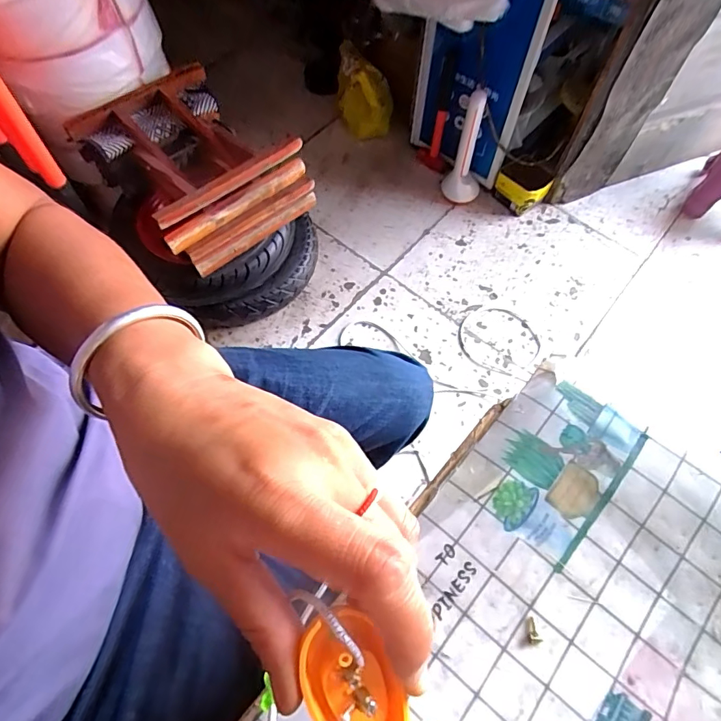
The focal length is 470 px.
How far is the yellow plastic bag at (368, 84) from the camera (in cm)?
141.4
